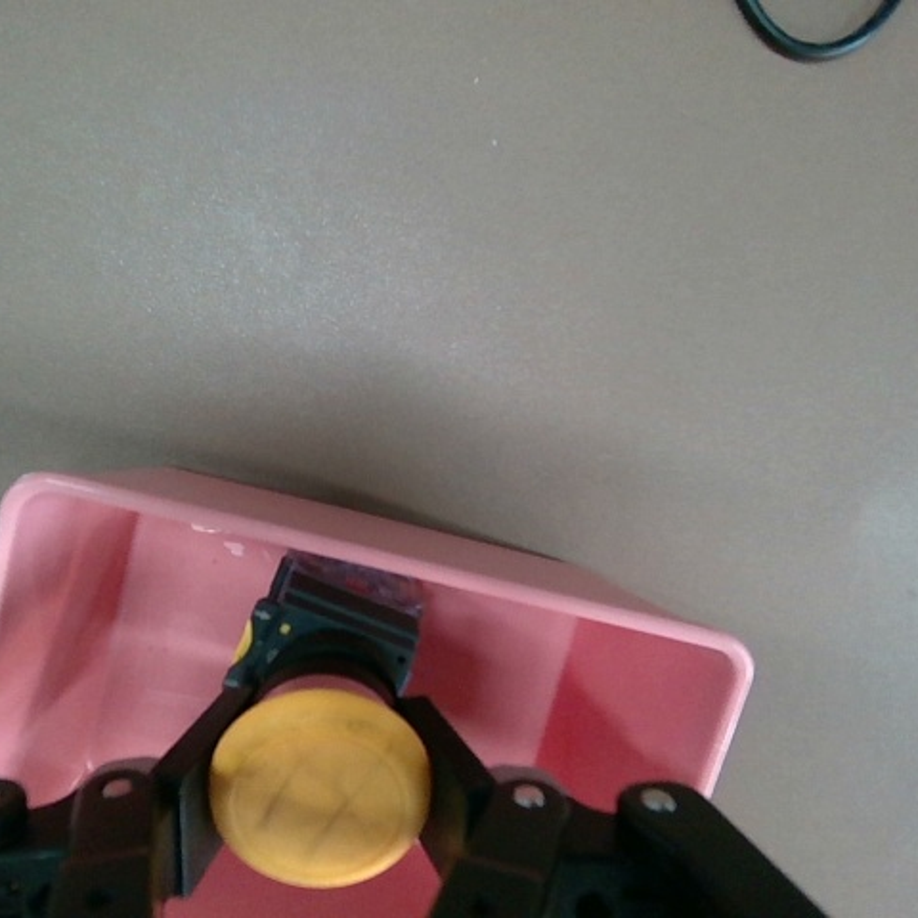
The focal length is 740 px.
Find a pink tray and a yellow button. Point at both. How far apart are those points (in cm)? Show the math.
Pink tray: pixel (129, 574), depth ~ 20.0 cm
Yellow button: pixel (320, 773), depth ~ 11.8 cm
Gap in the image plane ~ 6.2 cm
Depth gap = 20.0 - 11.8 = 8.2 cm
Straight-line distance = sqrt(gap in the image plane**2 + depth gap**2) = sqrt(6.2**2 + 8.2**2) = 10.3 cm
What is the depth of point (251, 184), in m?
0.19
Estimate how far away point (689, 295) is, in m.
0.20
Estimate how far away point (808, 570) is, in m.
0.21
